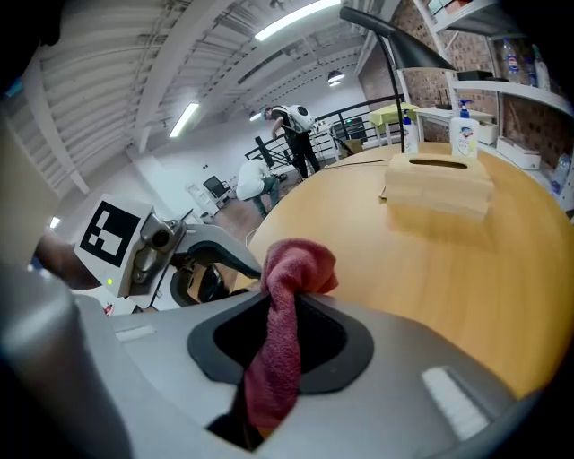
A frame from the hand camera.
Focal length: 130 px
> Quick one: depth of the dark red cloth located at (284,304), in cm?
9.1 cm
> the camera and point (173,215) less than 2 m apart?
No
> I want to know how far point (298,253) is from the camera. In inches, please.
4.3 in
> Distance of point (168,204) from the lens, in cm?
306.2 cm
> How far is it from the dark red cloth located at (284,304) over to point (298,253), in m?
0.041 m
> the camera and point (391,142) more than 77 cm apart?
Yes
